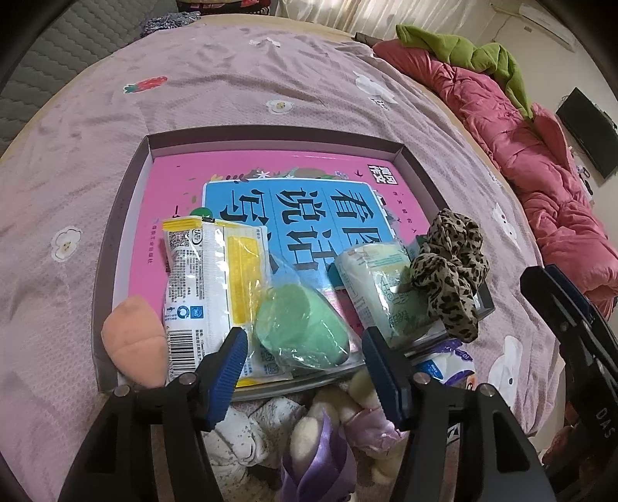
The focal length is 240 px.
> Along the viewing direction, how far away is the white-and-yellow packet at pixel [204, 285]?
13.5 cm
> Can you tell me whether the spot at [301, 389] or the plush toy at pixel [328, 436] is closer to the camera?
The plush toy at pixel [328, 436]
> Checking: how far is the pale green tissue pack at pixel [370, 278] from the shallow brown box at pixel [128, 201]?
19.7 cm
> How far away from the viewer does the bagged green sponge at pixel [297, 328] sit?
11.4 cm
